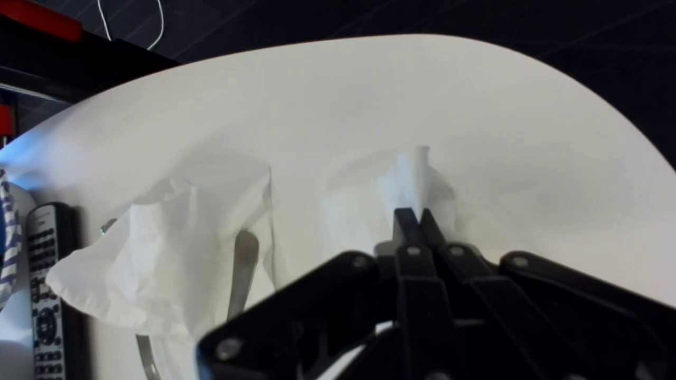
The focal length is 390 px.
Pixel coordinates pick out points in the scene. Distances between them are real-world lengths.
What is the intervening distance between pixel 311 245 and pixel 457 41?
13.5cm

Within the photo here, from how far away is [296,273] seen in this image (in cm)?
23.0

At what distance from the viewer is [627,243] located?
159 mm

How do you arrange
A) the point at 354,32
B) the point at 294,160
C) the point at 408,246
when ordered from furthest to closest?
the point at 354,32
the point at 294,160
the point at 408,246

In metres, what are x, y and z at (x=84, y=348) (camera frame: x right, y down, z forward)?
(-0.207, 0.127, 0.313)

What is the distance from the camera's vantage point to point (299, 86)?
236mm

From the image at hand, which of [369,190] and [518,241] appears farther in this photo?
[369,190]

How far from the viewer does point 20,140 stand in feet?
1.281

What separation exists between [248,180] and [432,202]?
0.118 meters

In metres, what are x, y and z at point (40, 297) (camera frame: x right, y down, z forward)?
(-0.244, 0.087, 0.315)

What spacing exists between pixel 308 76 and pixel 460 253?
151 mm

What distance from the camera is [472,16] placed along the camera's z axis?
91.2 cm

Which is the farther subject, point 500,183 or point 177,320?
point 177,320

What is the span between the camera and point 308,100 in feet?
0.764

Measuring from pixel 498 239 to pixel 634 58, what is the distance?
82.2cm

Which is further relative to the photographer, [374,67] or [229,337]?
[374,67]

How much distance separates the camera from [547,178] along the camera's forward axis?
17.4 centimetres

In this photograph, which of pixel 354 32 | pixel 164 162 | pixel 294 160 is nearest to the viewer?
pixel 294 160

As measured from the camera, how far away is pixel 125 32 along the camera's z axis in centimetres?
152.2

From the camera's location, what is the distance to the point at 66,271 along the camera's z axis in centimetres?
26.7

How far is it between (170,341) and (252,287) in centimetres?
8.3

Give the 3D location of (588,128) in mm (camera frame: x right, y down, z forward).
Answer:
(107, -27, 168)

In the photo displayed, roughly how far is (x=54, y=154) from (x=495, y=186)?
38.0cm
